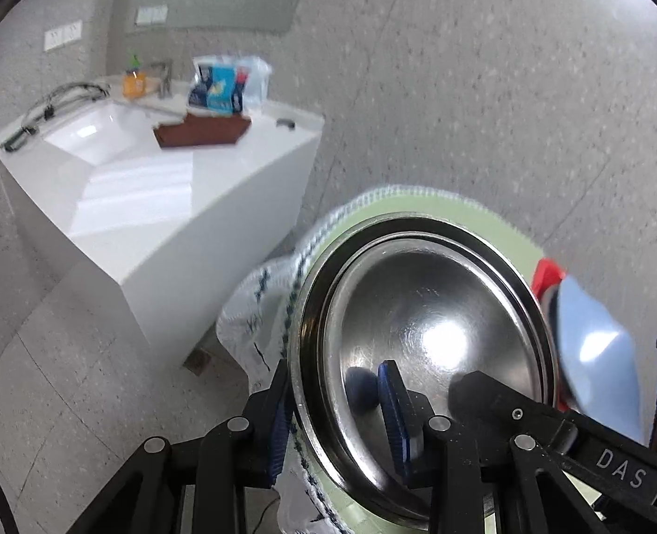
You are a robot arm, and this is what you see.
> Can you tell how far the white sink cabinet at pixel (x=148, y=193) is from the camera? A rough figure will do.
19 inches
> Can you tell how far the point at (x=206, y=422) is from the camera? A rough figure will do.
33 inches
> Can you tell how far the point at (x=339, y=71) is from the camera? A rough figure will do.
21 inches
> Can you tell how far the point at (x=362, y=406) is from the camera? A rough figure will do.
5 inches
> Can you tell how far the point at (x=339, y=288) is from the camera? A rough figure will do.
5 inches
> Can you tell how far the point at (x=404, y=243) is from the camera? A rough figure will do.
6 inches
